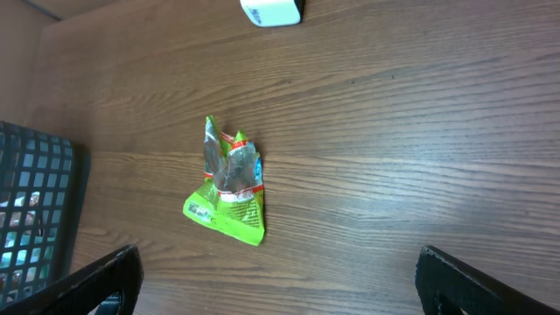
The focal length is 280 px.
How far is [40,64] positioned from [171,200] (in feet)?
2.272

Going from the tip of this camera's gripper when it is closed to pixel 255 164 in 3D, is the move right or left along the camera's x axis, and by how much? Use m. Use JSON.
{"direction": "left", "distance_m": 0.033}

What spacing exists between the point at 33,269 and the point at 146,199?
26.6cm

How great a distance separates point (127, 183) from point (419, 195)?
0.532 metres

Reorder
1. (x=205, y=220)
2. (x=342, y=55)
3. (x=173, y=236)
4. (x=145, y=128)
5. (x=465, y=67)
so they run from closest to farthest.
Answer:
(x=465, y=67) < (x=342, y=55) < (x=205, y=220) < (x=173, y=236) < (x=145, y=128)

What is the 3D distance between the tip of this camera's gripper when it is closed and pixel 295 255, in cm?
31.9

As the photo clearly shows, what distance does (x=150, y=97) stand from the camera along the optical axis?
584 mm

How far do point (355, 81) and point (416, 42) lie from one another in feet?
0.291

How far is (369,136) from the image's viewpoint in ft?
1.229

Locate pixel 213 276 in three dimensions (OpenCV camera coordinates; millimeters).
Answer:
(-101, 191, 449)

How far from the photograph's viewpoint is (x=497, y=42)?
1.069 ft

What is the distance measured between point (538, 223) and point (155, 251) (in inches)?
21.55

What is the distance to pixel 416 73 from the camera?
360mm

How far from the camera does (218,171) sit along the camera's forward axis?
0.412m

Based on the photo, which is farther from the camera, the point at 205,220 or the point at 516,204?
the point at 205,220

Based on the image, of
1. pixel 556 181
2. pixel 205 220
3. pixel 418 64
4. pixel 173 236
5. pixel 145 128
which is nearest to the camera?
pixel 556 181

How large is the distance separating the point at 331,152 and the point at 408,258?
6.35 inches

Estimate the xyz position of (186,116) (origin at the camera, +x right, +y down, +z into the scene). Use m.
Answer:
(-0.169, -0.073, 0.529)

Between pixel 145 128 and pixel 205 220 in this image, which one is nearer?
pixel 205 220

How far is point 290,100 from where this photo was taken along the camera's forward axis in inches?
17.17

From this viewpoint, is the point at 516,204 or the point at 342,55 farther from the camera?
the point at 342,55

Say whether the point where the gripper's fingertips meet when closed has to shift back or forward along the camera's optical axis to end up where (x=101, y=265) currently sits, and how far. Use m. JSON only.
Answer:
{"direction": "back", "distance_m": 0.019}

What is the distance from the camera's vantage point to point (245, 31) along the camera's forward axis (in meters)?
0.498

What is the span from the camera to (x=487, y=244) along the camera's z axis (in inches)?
11.87

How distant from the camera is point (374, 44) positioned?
0.391 m

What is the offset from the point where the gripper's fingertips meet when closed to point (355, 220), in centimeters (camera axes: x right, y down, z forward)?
(10.1, 4.9, 27.1)

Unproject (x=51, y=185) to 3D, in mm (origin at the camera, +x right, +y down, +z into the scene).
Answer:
(-454, 60, 563)
